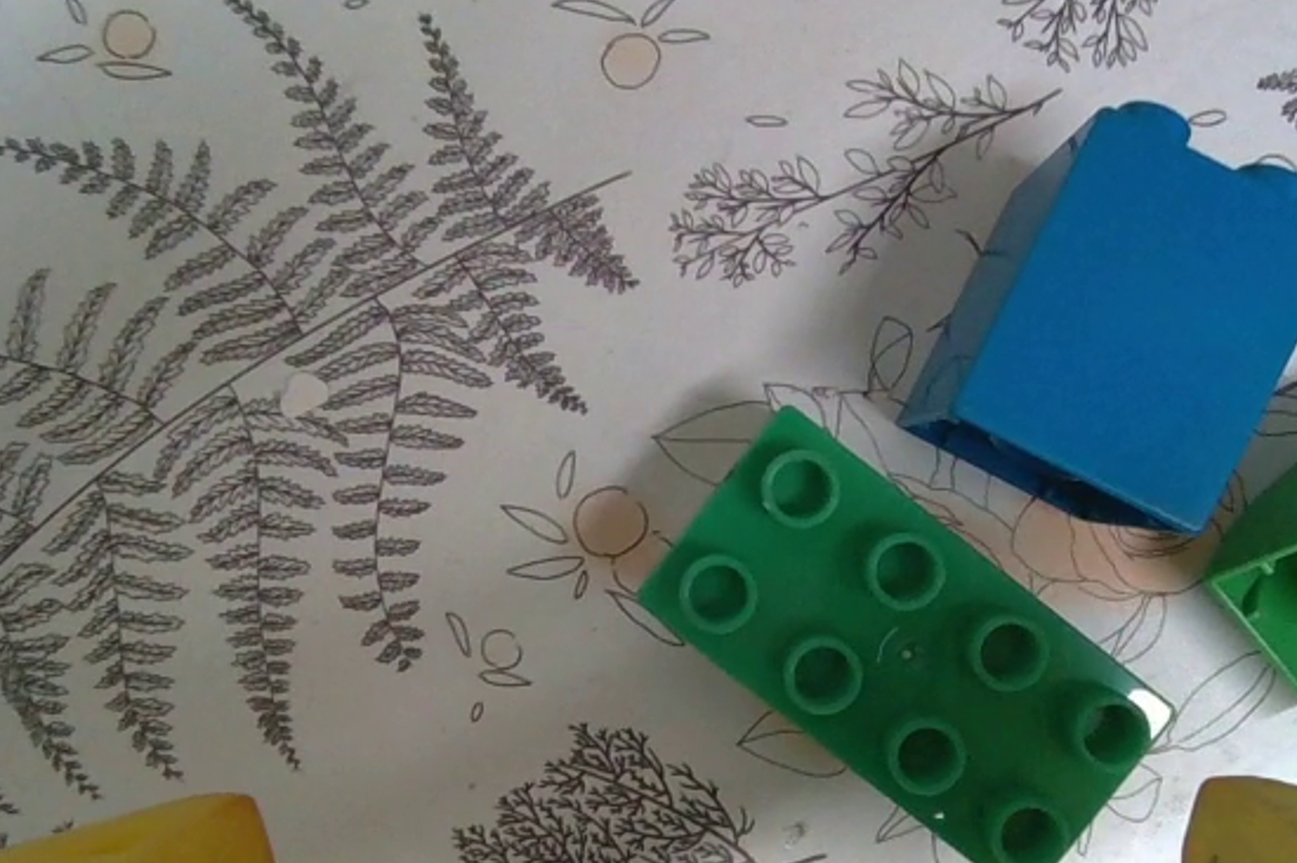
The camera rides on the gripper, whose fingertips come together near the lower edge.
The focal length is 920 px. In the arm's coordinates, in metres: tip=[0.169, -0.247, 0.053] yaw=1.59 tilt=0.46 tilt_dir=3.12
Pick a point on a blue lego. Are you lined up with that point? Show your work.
Blue lego: pixel (1149, 281)
Where the gripper would land: (718, 734)
Error right in the image: about 0.048 m
Error up in the image: about 0.057 m
Image right, in the arm's axes = (cos(yaw), sin(yaw)) = (cos(1.59), sin(1.59)) = (-0.019, 1.000)
Image up, in the arm's axes = (-sin(yaw), cos(yaw)) = (-1.000, -0.019)
Move = error right * image right + error up * image up = 0.048 * (-0.019, 1.000) + 0.057 * (-1.000, -0.019) = (-0.058, 0.047) m
New position = tip + move = (0.169, -0.247) + (-0.058, 0.047) = (0.111, -0.200) m
Length of the move = sqrt((-0.058)^2 + 0.047^2) = 0.075 m
Lined up (within 0.02 m)? 0.075 >= 0.02, so no
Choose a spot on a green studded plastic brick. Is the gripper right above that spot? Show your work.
Green studded plastic brick: pixel (812, 578)
Where the gripper would land: (718, 734)
Error right in the image: about 0.011 m
Error up in the image: about 0.024 m
Image right, in the arm's axes = (cos(yaw), sin(yaw)) = (cos(1.59), sin(1.59)) = (-0.019, 1.000)
Image up, in the arm's axes = (-sin(yaw), cos(yaw)) = (-1.000, -0.019)
Move = error right * image right + error up * image up = 0.011 * (-0.019, 1.000) + 0.024 * (-1.000, -0.019) = (-0.024, 0.011) m
New position = tip + move = (0.169, -0.247) + (-0.024, 0.011) = (0.145, -0.236) m
Length of the move = sqrt((-0.024)^2 + 0.011^2) = 0.026 m
Lined up (within 0.02 m)? 0.026 >= 0.02, so no
